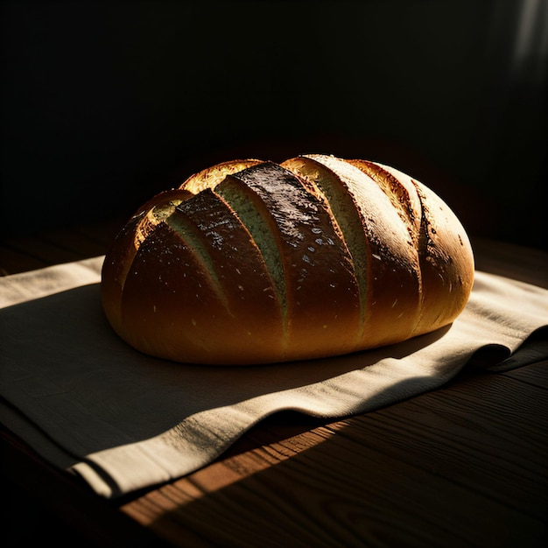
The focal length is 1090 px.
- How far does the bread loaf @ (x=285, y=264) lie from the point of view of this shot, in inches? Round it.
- 28 in
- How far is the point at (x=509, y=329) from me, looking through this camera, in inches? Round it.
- 31 in
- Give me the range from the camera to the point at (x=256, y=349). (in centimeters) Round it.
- 72 cm
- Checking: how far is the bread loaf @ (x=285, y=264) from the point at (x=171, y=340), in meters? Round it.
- 0.09 m
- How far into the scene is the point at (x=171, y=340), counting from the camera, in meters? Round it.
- 0.72 m
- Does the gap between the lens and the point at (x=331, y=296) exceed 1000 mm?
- no
